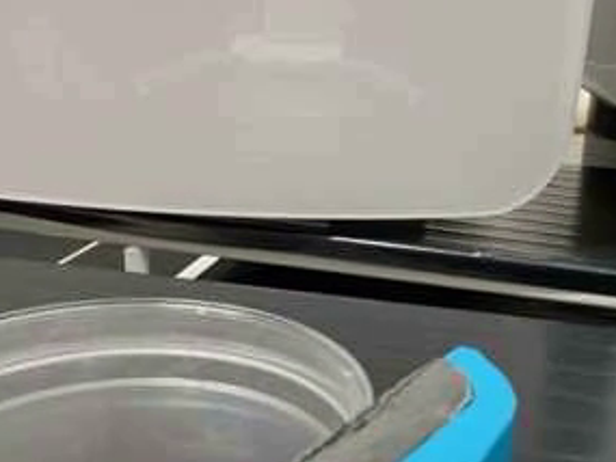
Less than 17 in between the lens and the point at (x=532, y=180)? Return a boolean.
True
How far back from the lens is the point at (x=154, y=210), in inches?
Approx. 14.0 in.
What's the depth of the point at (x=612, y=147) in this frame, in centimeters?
Approx. 42.6 cm.
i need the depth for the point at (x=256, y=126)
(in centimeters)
Approx. 33.9 cm.
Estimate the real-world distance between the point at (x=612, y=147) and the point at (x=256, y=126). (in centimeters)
Approx. 17.6 cm.
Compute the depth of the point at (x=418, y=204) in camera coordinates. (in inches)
Approx. 13.4 in.
